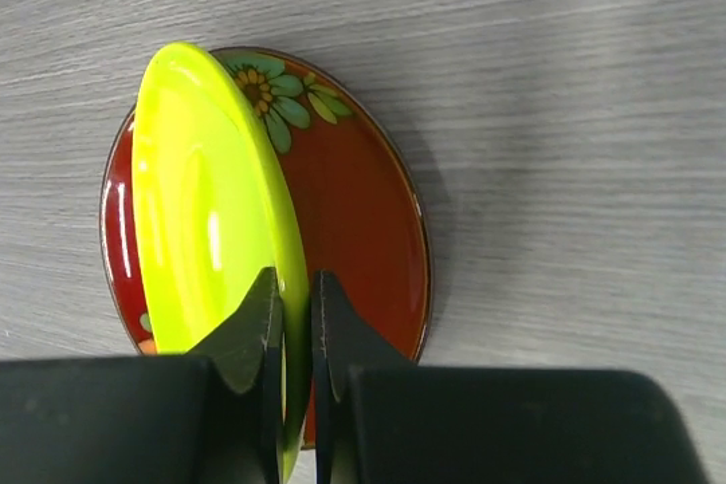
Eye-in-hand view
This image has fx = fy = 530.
**Suppose the lime green plate at (x=203, y=207) gets nudged to the right in the picture; would it end up more centred?**
yes

**Suppose the picture is rotated 270 degrees clockwise. Is the lime green plate at (x=203, y=207) then in the bottom or top half?**
bottom

